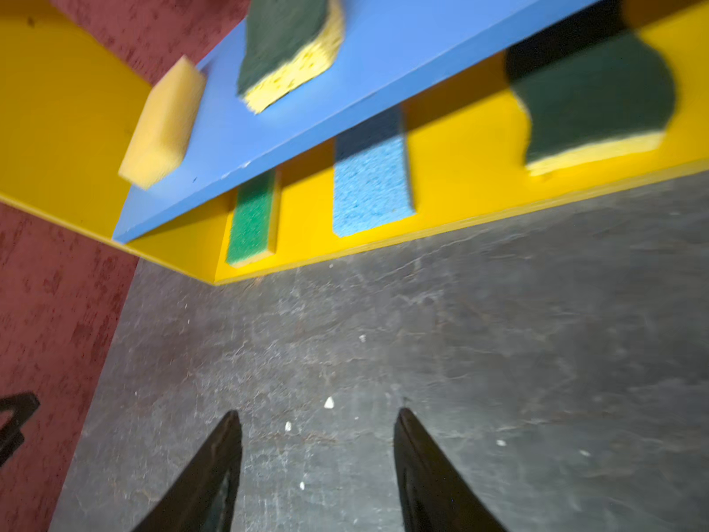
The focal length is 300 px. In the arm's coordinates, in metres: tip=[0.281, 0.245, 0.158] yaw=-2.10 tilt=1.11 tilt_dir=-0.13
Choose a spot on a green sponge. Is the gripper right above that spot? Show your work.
Green sponge: pixel (251, 233)
Going straight down, the gripper lands at: (452, 436)
Offset right in the picture ≈ -0.178 m
Offset up in the picture ≈ 0.198 m
Picture right, in the arm's axes = (cos(yaw), sin(yaw)) = (cos(-2.10), sin(-2.10)) = (-0.505, -0.863)
Picture up, in the arm's axes = (-sin(yaw), cos(yaw)) = (0.863, -0.505)
Move = offset right * picture right + offset up * picture up = -0.178 * (-0.505, -0.863) + 0.198 * (0.863, -0.505) = (0.261, 0.054) m
New position = tip + move = (0.281, 0.245) + (0.261, 0.054) = (0.542, 0.299) m
Length of the move = sqrt(0.261^2 + 0.054^2) = 0.267 m
Lined up (within 0.02 m)? 0.267 >= 0.02, so no
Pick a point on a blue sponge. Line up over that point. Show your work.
Blue sponge: pixel (372, 198)
Going straight down, the gripper lands at: (452, 436)
Offset right in the picture ≈ -0.024 m
Offset up in the picture ≈ 0.178 m
Picture right, in the arm's axes = (cos(yaw), sin(yaw)) = (cos(-2.10), sin(-2.10)) = (-0.505, -0.863)
Picture up, in the arm's axes = (-sin(yaw), cos(yaw)) = (0.863, -0.505)
Move = offset right * picture right + offset up * picture up = -0.024 * (-0.505, -0.863) + 0.178 * (0.863, -0.505) = (0.166, -0.069) m
New position = tip + move = (0.281, 0.245) + (0.166, -0.069) = (0.447, 0.176) m
Length of the move = sqrt(0.166^2 + (-0.069)^2) = 0.180 m
Lined up before moving (within 0.02 m)? 0.180 >= 0.02, so no
